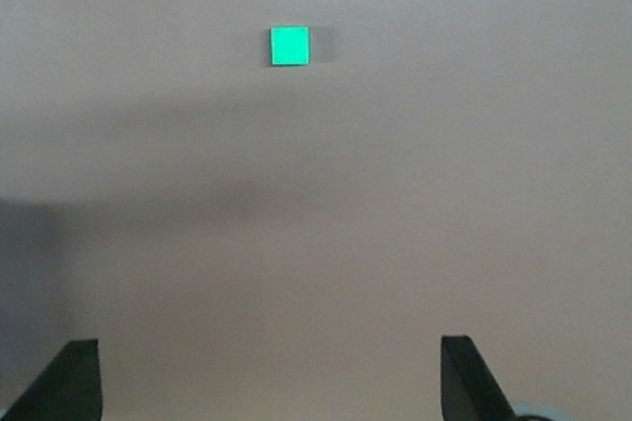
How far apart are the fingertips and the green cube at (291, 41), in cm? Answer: Approx. 41.6 centimeters
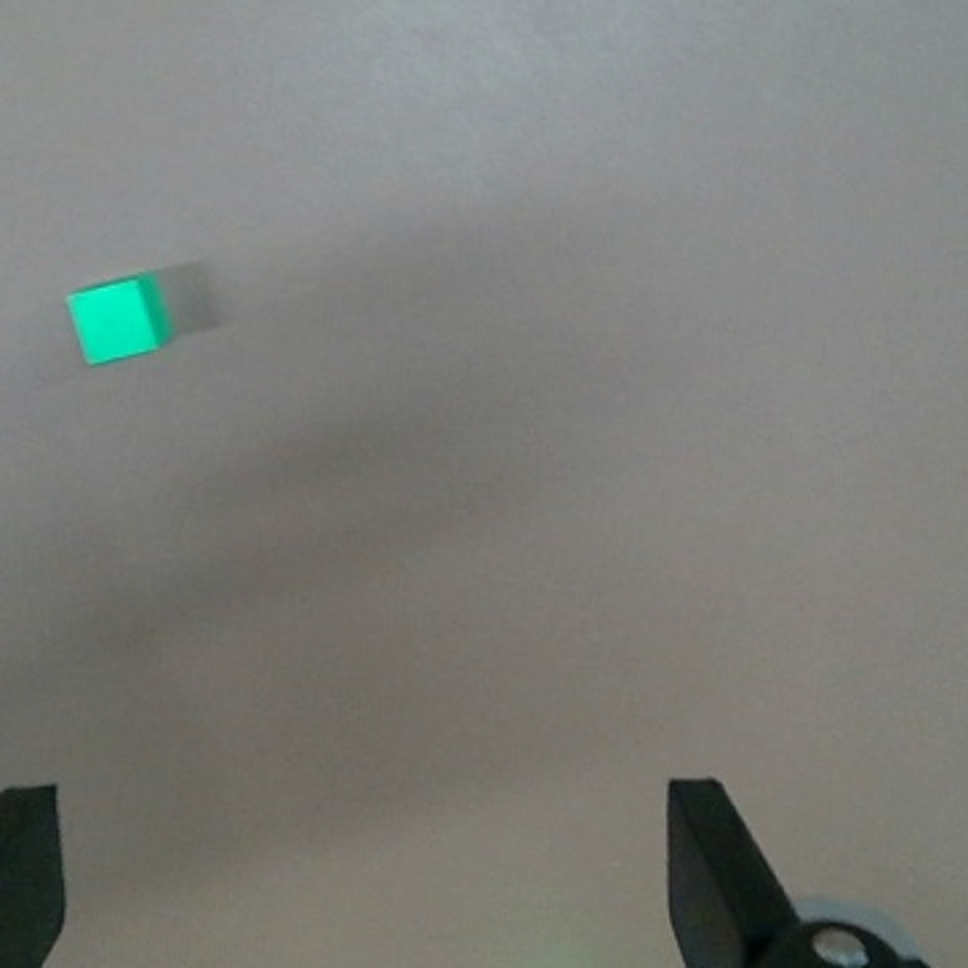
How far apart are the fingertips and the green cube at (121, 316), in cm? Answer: Approx. 37.8 centimeters
